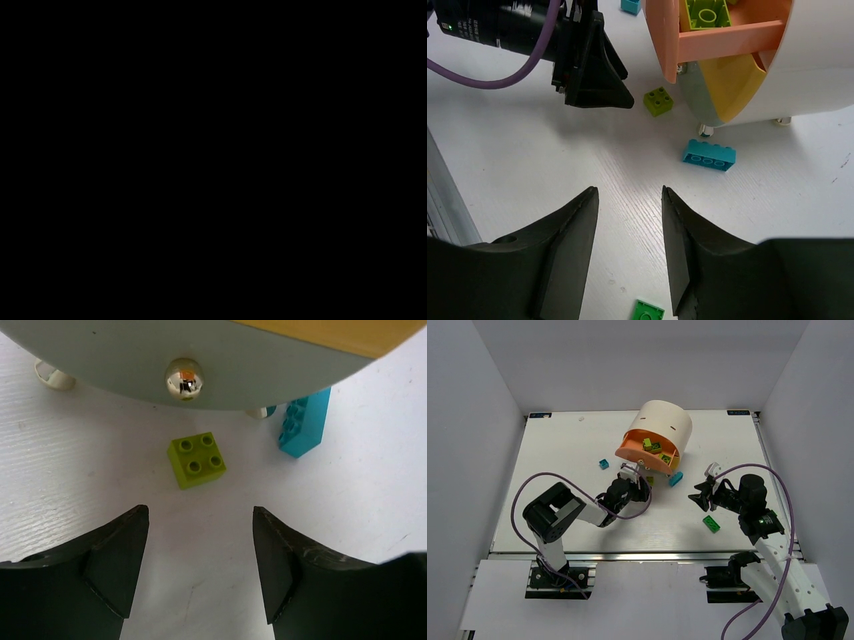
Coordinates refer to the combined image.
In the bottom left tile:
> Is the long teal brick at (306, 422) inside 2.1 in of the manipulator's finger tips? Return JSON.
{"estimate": false}
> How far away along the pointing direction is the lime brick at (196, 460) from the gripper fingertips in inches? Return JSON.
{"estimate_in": 1.6}
